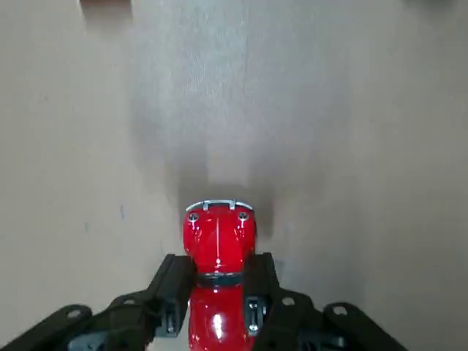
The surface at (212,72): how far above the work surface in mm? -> ~0 millimetres
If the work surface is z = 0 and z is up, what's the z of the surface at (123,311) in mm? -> ~101 millimetres
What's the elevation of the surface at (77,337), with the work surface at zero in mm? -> ~110 millimetres
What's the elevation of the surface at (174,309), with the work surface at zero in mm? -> ~91 millimetres
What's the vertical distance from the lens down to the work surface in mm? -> ~190 millimetres
